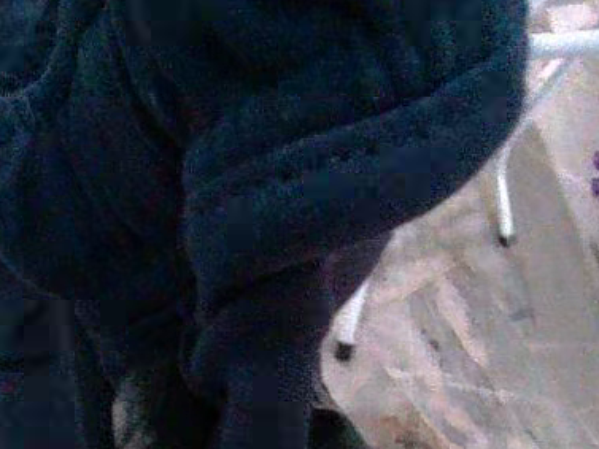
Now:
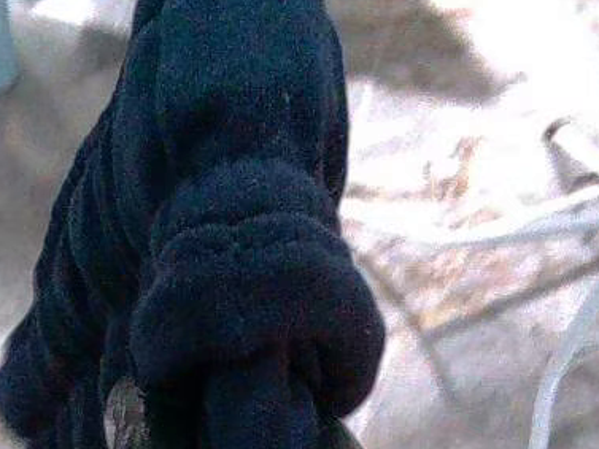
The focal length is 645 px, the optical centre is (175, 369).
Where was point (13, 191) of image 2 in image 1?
out of view
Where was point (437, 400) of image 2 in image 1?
hidden
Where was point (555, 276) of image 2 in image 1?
hidden
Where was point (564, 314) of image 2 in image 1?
hidden
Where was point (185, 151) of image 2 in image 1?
moved
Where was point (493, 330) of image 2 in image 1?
hidden
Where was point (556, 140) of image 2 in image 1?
out of view
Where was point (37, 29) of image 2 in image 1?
out of view
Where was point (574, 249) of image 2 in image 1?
hidden
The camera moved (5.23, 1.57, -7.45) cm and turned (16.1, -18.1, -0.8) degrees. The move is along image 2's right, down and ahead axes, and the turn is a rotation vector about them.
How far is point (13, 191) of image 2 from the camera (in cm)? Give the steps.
Same point in image 1: out of view, so can't triangulate
Depth ≈ 93.6 cm
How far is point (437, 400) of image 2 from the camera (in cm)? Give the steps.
Same point in image 1: hidden, so can't triangulate
Depth ≈ 94.9 cm
